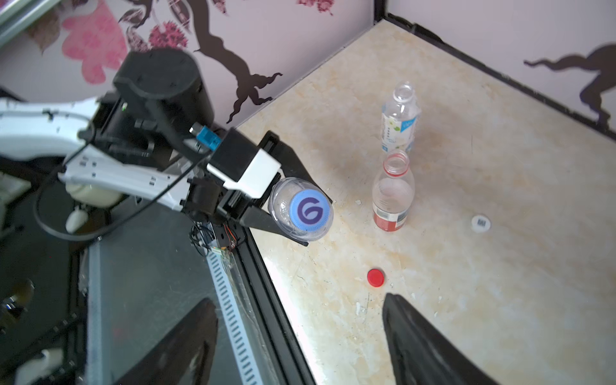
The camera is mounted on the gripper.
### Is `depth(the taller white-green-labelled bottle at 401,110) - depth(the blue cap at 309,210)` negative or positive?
positive

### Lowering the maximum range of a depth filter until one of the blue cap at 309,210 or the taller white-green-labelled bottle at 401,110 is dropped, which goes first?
the taller white-green-labelled bottle

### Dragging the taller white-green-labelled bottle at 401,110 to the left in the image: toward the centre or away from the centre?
toward the centre

